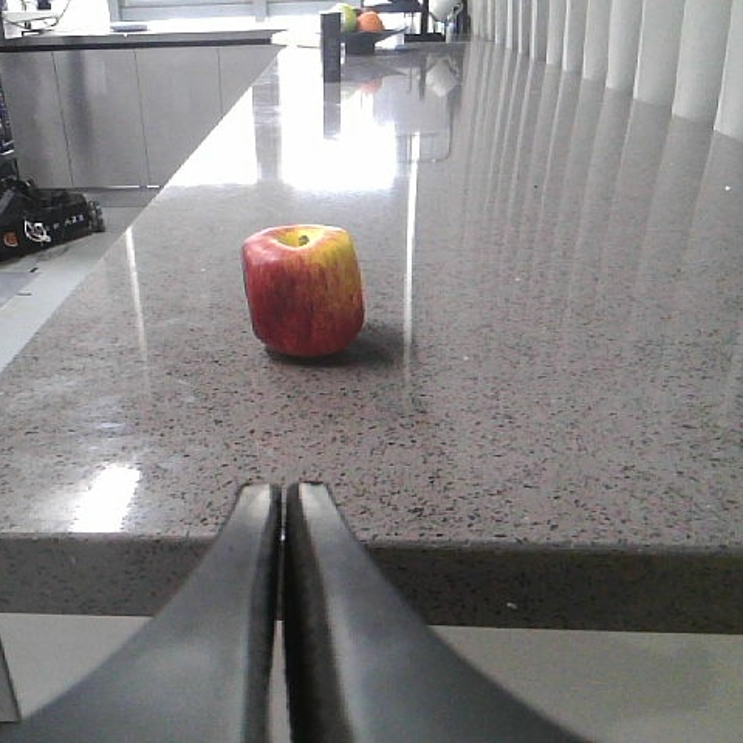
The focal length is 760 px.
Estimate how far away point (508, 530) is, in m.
0.28
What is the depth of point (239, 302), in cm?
49.5
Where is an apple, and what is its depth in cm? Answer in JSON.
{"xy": [304, 291], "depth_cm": 38.8}
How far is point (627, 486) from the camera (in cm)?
30.0
